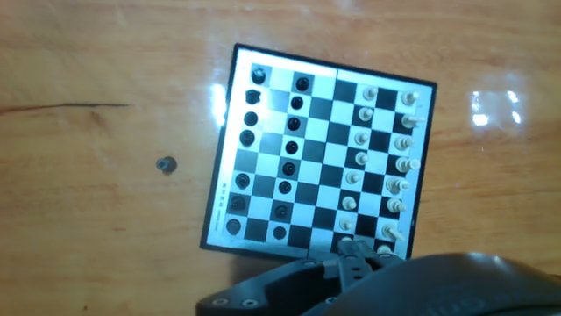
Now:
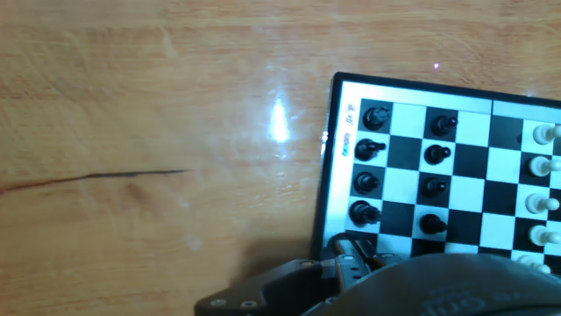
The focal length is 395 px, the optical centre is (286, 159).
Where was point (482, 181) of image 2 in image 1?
[327, 122]
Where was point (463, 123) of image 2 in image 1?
[317, 83]
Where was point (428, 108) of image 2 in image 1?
[295, 72]
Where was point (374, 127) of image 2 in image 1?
[258, 82]
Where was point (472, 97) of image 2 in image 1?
[324, 66]
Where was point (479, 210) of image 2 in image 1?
[323, 140]
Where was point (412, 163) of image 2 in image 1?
[283, 108]
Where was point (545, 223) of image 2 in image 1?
[365, 150]
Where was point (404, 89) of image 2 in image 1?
[280, 58]
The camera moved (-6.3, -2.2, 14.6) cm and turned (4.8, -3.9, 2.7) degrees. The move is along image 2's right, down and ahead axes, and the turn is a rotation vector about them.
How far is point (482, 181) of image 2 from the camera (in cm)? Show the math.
Same point in image 1: (327, 122)
Lens distortion: small
Without the rotation = (327, 122) rotated by (-4.8, 3.9, -2.7) degrees = (353, 152)
Shift in x = 353 - 482 = -129 px
Pixels from centre = 353 - 286 = 67 px
Depth = (focal length * move right - pixels from centre * move ahead) / shift = (395 * (-6.3) - 67 * 14.6) / (-129) = (-2488.5 - 978.2) / (-129) = -3466.7 / (-129) = 26.9 cm
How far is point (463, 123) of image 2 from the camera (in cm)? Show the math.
Same point in image 1: (317, 83)
Lens distortion: small
Without the rotation = (317, 83) rotated by (-4.8, 3.9, -2.7) degrees = (341, 114)
Shift in x = 341 - 463 = -122 px
Pixels from centre = 341 - 286 = 55 px
Depth = (focal length * move right - pixels from centre * move ahead) / shift = (395 * (-6.3) - 55 * 14.6) / (-122) = (-2488.5 - 803) / (-122) = -3291.5 / (-122) = 27.0 cm
